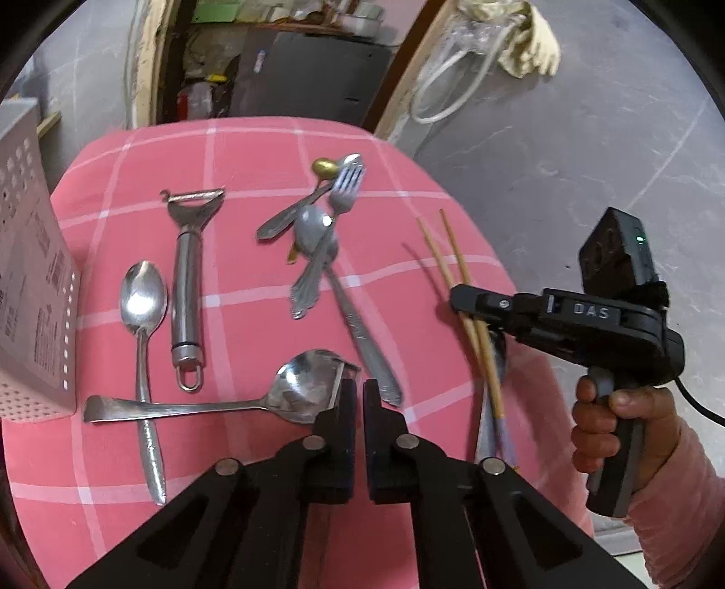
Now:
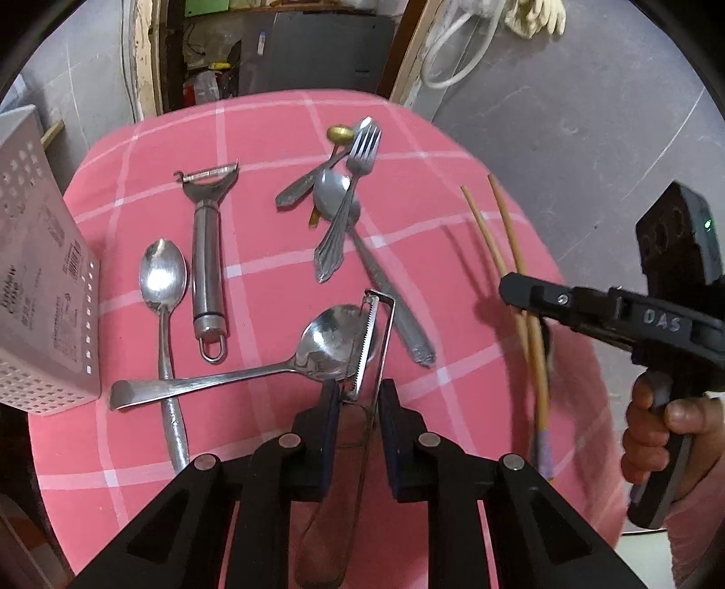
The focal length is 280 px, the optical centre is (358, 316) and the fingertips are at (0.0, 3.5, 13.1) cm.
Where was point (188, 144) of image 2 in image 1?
[177, 161]
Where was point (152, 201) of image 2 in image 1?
[136, 217]
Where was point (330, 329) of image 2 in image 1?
[303, 371]
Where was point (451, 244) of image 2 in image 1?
[422, 287]
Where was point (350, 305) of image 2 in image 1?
[324, 350]
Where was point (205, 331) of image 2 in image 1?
[183, 360]
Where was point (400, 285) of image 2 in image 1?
[372, 327]
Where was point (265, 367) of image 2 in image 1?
[240, 402]
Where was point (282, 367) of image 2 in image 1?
[255, 404]
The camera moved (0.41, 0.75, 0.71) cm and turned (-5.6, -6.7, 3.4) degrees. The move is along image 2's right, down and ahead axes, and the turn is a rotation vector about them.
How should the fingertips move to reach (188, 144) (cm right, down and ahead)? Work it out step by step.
Same point in image 1: (177, 161)
Lens distortion: too large to triangulate
Estimated depth: about 19.6 cm
Right of the camera: about -16.5 cm
Down from the camera: about -16.7 cm
From the fingertips = (right, down, depth) - fingertips = (-16.5, -16.7, 19.6) - (0.0, 3.5, 13.1) = (-16.5, -20.2, 6.5) cm
Between the fingers? no
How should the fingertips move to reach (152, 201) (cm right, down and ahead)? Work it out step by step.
Same point in image 1: (136, 217)
Lens distortion: too large to triangulate
Estimated depth: about 17.0 cm
Right of the camera: about -17.1 cm
Down from the camera: about -9.5 cm
From the fingertips = (right, down, depth) - fingertips = (-17.1, -9.5, 17.0) - (0.0, 3.5, 13.1) = (-17.1, -13.0, 3.9) cm
Between the fingers? no
